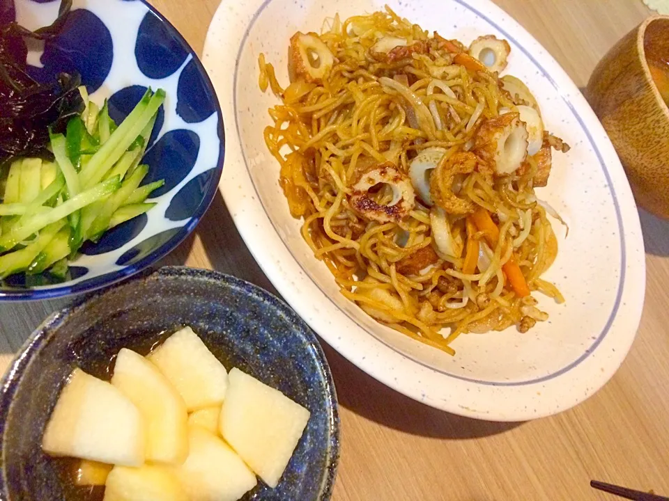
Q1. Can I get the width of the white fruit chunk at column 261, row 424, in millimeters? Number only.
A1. 32

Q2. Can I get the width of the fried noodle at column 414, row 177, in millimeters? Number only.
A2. 125

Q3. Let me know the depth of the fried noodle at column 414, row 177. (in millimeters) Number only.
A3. 319

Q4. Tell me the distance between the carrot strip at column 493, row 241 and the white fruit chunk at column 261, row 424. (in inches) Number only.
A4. 5.4

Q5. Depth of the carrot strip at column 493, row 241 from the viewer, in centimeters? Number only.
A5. 32.9

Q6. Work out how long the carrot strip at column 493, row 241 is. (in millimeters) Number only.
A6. 47

